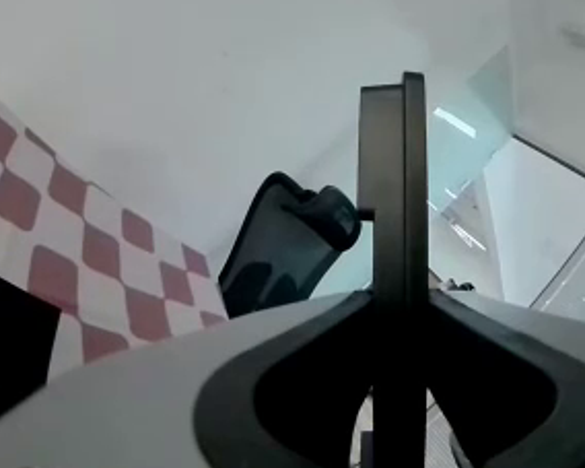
- What depth does the camera see the surface at (542, 118) at? Measure in meters.
- 1.59m
- Camera-to-surface at (400, 295) range? Measure in meters.
- 0.10m
- The surface at (437, 116) is how far from the surface at (400, 153)? Measure in meters.
- 1.59m
- please estimate depth for the surface at (561, 279)
Measure in meters.
- 1.38m
